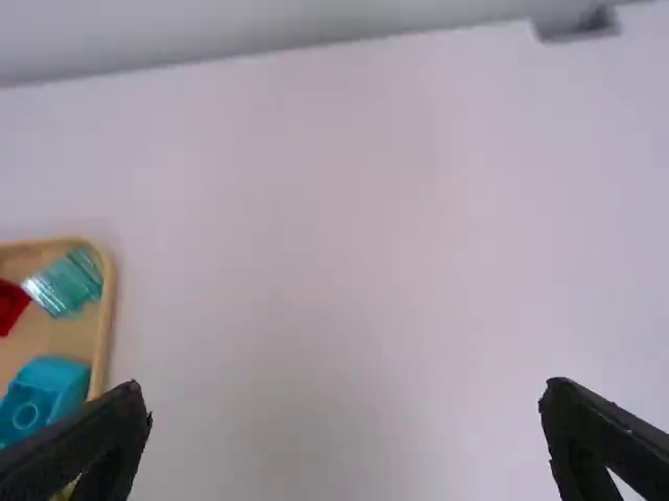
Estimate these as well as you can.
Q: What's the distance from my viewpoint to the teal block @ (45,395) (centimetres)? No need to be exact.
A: 22
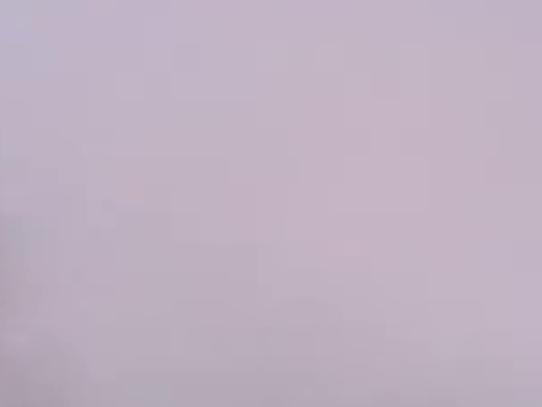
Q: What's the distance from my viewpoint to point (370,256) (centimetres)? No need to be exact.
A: 24
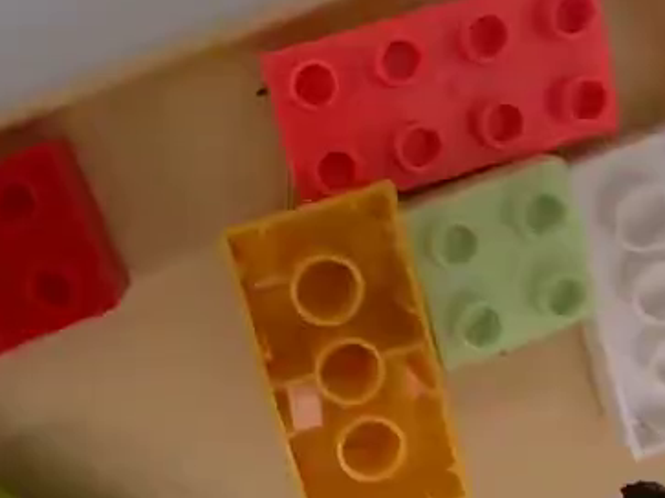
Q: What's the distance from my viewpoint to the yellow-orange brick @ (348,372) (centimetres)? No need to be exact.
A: 13
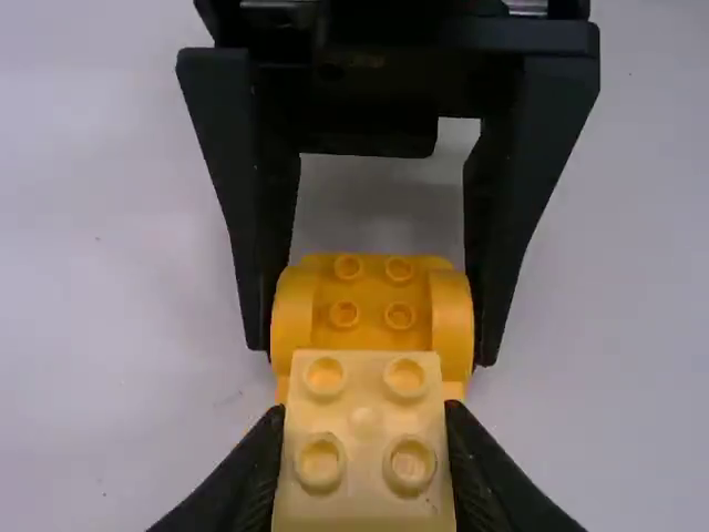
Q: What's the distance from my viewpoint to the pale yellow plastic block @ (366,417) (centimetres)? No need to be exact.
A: 9
